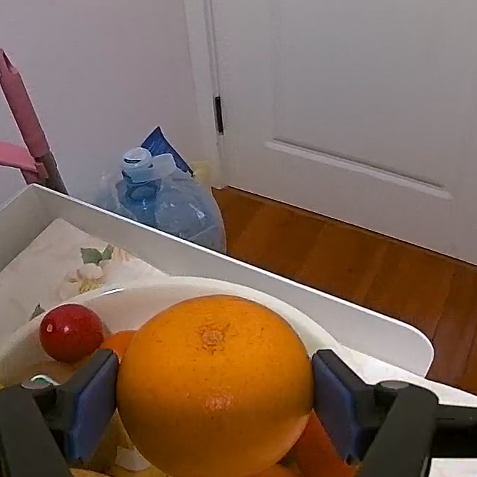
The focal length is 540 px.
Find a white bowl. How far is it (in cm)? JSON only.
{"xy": [122, 308], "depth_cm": 27.8}
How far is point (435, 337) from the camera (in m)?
1.13
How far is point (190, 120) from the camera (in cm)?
139.0
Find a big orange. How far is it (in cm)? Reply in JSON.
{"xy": [213, 382], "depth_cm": 11.8}
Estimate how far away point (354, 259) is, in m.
1.31
